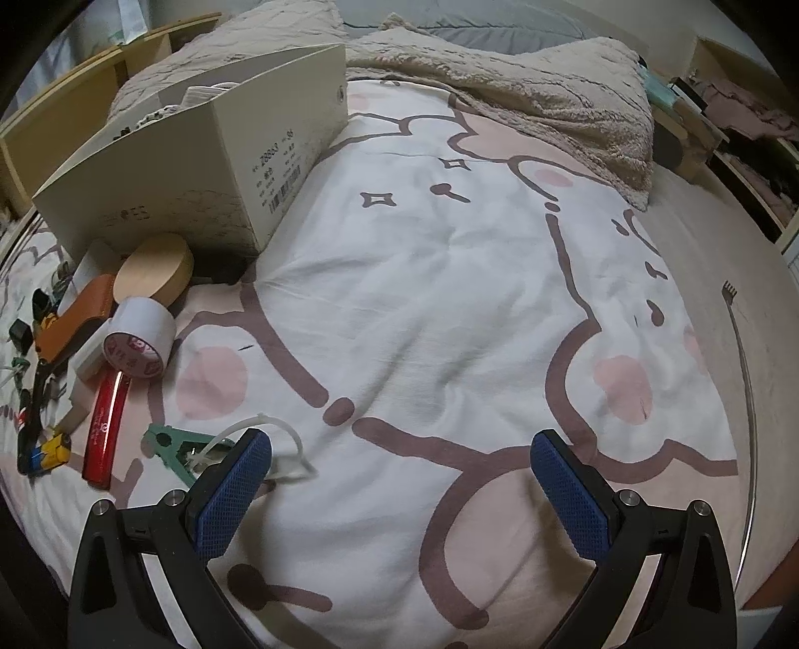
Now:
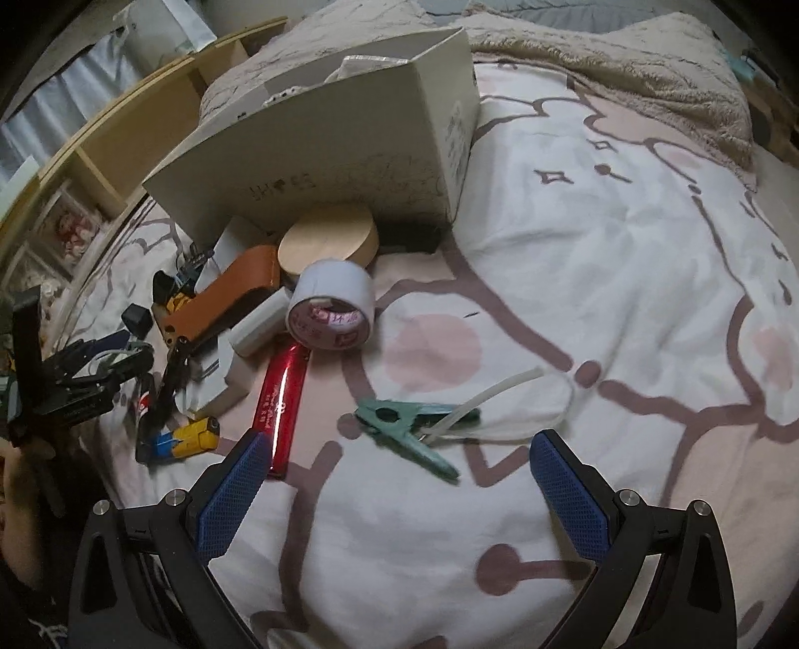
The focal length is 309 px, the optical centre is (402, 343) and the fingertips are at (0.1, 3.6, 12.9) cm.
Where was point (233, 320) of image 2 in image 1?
[78, 346]
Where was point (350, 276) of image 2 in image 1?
[148, 313]
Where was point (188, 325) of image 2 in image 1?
[49, 347]
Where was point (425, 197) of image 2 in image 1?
[232, 229]
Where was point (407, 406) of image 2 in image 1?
[180, 433]
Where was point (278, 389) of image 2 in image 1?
[104, 411]
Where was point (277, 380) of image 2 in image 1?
[104, 403]
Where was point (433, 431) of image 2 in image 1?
[195, 457]
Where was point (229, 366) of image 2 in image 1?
[72, 388]
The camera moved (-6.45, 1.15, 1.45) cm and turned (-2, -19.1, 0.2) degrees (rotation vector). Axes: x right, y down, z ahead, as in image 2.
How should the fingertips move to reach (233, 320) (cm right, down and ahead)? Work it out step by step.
In image 1: (78, 346)
Lens distortion: too large to triangulate
Depth by eye ≈ 17.3 cm
Right of the camera ≈ -10.6 cm
Down from the camera ≈ -1.4 cm
From the fingertips = (right, down, depth) − fingertips = (-10.6, -1.4, 17.3) − (0.1, 3.6, 12.9) = (-10.7, -5.0, 4.4) cm
Would the fingertips close on that exact spot? no
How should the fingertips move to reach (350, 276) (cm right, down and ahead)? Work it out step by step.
In image 1: (148, 313)
Lens distortion: too large to triangulate
Depth by eye ≈ 14.5 cm
Right of the camera = (x − centre x) × depth ÷ focal length = (350 − 402) × 14.5 ÷ 309 = -2.4 cm
Down from the camera = (y − centre y) × depth ÷ focal length = (276 − 343) × 14.5 ÷ 309 = -3.1 cm
From the fingertips = (right, down, depth) − fingertips = (-2.4, -3.1, 14.5) − (0.1, 3.6, 12.9) = (-2.5, -6.7, 1.6) cm
Would the fingertips close on that exact spot? no
